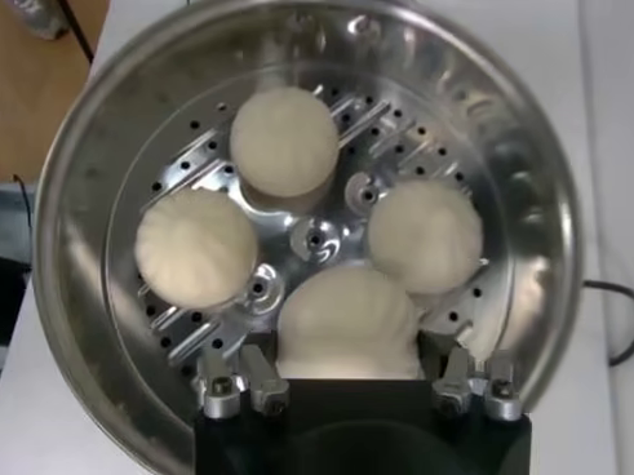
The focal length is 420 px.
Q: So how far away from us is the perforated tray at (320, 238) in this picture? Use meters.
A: 0.297 m
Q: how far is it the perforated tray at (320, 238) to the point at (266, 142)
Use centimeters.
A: 7.5 cm
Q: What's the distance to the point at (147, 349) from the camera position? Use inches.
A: 10.7 in
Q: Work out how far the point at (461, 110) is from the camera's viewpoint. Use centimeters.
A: 29.8 cm
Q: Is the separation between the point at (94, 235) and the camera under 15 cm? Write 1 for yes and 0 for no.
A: 0
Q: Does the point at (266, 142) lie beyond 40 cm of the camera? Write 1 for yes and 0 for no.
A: 0
